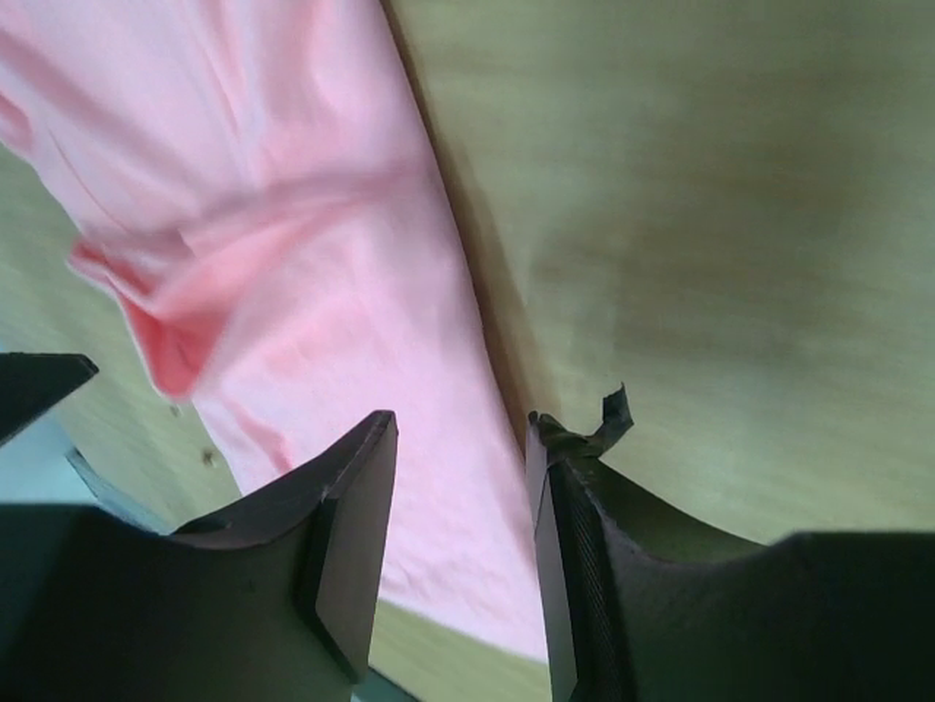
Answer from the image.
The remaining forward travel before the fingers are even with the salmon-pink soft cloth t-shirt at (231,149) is 7.7 centimetres.
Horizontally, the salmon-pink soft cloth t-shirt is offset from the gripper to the left.
